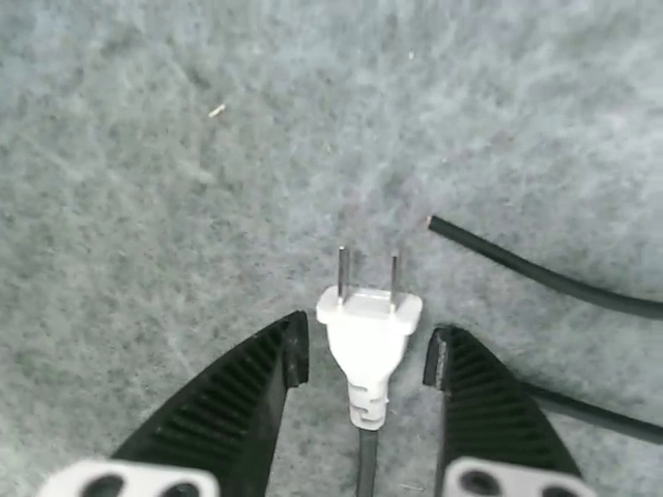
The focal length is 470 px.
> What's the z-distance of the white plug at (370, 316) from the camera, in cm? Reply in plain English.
In camera coordinates, the white plug at (370, 316) has a depth of 11.5 cm.
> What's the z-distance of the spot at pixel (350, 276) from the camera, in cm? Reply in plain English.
In camera coordinates, the spot at pixel (350, 276) has a depth of 11.9 cm.
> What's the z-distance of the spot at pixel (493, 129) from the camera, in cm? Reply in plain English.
In camera coordinates, the spot at pixel (493, 129) has a depth of 10.0 cm.
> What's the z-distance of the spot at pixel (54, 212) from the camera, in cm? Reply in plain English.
In camera coordinates, the spot at pixel (54, 212) has a depth of 12.4 cm.
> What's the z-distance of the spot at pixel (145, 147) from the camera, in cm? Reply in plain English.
In camera coordinates, the spot at pixel (145, 147) has a depth of 11.3 cm.
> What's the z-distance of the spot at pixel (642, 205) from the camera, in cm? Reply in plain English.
In camera coordinates, the spot at pixel (642, 205) has a depth of 10.1 cm.
